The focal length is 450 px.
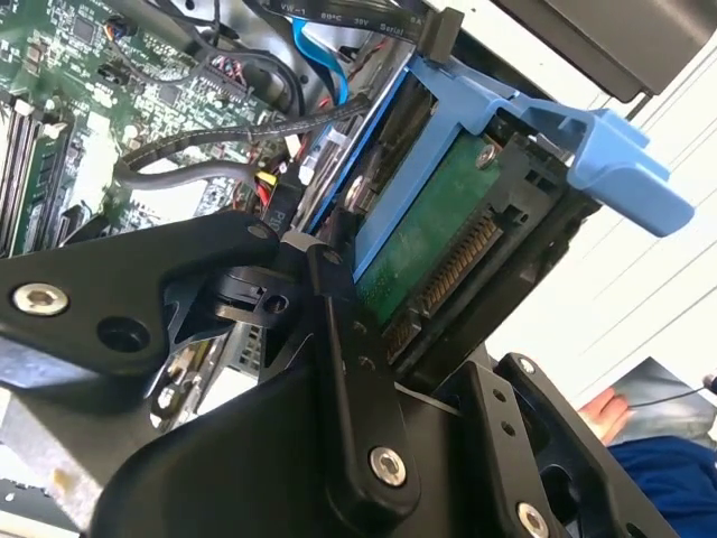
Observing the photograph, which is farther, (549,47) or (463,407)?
(549,47)

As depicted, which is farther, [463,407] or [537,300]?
[537,300]

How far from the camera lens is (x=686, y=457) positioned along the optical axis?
28.08 inches

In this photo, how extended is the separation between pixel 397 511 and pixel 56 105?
0.35m

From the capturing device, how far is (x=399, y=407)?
77 mm

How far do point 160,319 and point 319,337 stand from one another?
30 millimetres

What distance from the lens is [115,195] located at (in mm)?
329

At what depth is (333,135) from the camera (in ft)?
0.74

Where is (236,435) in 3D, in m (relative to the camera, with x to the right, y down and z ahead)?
(-0.018, 0.025, 0.066)

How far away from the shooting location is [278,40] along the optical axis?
0.28 m

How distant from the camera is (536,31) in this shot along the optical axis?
136 mm

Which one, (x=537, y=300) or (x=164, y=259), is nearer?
(x=164, y=259)

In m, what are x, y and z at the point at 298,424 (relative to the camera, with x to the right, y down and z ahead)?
(-0.010, 0.026, 0.073)

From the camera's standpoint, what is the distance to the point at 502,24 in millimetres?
135

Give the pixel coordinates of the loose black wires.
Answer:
(224, 168)

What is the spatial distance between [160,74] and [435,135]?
9.40 inches

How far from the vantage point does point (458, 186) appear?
0.352 ft

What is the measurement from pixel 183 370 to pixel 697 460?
0.81m
